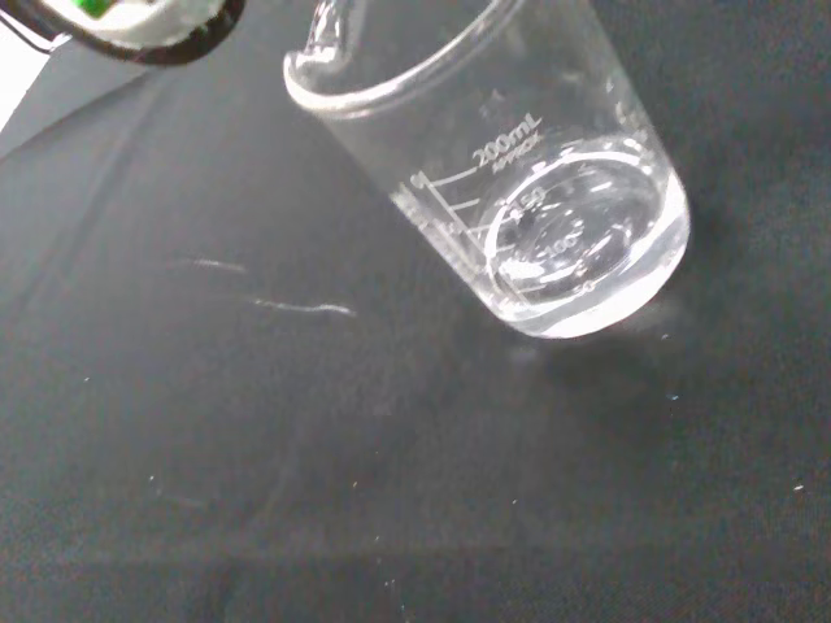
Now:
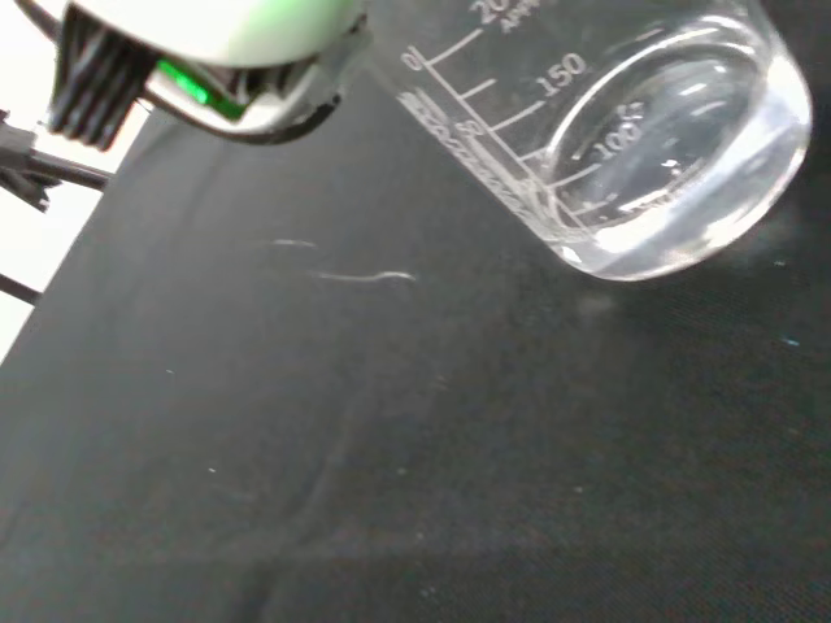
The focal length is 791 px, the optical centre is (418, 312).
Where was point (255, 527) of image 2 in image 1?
[208, 531]
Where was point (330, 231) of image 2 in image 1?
[261, 258]
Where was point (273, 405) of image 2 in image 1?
[215, 420]
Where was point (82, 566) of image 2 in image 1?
[7, 567]
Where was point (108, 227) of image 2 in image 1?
out of view
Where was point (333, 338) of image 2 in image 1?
[274, 361]
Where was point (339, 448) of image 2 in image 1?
[290, 462]
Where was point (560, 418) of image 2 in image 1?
[496, 446]
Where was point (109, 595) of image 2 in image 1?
[47, 593]
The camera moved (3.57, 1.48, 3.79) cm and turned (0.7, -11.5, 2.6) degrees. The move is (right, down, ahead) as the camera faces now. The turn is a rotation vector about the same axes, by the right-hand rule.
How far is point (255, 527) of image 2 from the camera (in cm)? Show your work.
In image 1: (208, 531)
Lens distortion: small
Corrected for the turn = (208, 531) rotated by (-0.7, 11.5, -2.6) degrees = (381, 540)
Parallax in x = 381 − 255 = 126 px
Pixels from centre = 381 − 418 = -37 px
Depth = (focal length × move right − pixels from centre × move ahead) ÷ parallax = (791 × 3.57 − (-37) × 3.79) ÷ 126 = (2823.87 − (-140.23)) ÷ 126 = 2964.1 ÷ 126 = 23.5 cm
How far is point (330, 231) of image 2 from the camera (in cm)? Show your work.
In image 1: (261, 258)
Lens distortion: small
Corrected for the turn = (261, 258) rotated by (-0.7, 11.5, -2.6) degrees = (420, 272)
Parallax in x = 420 − 330 = 90 px
Pixels from centre = 420 − 418 = 2 px
Depth = (focal length × move right − pixels from centre × move ahead) ÷ parallax = (791 × 3.57 − 2 × 3.79) ÷ 90 = (2823.87 − 7.58) ÷ 90 = 2816.29 ÷ 90 = 31.3 cm
